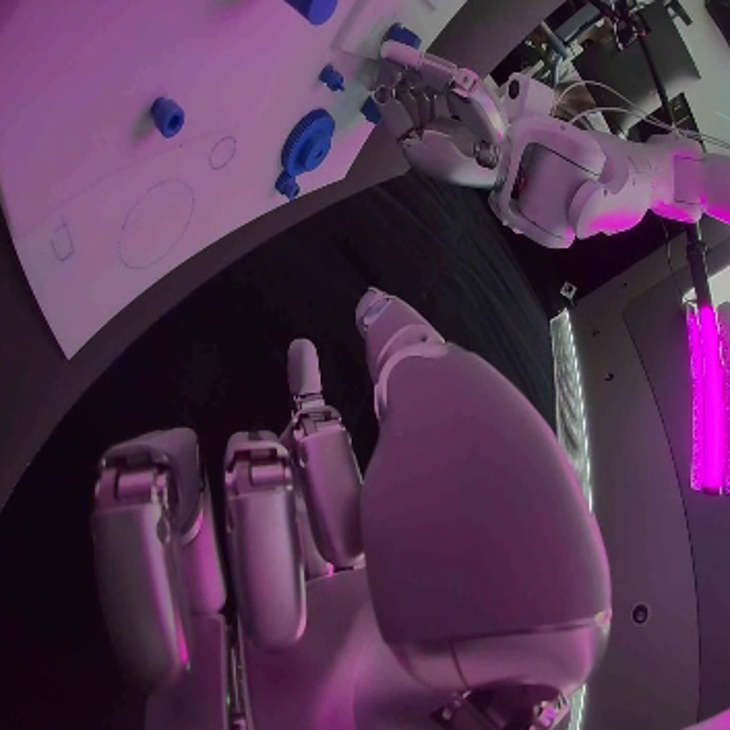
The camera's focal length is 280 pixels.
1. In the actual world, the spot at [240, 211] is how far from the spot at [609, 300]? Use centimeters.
distance from the spot at [240, 211] to the spot at [609, 300] is roughly 279.9 cm
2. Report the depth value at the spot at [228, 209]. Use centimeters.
Looking through the camera, the spot at [228, 209] is about 23.3 cm away.
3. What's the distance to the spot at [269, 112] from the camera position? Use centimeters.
The spot at [269, 112] appears at a camera distance of 18.3 cm.
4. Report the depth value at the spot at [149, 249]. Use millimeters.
The depth of the spot at [149, 249] is 173 mm.
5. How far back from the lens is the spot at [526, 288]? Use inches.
From the lens, the spot at [526, 288] is about 86.0 in away.
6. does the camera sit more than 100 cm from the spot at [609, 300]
Yes
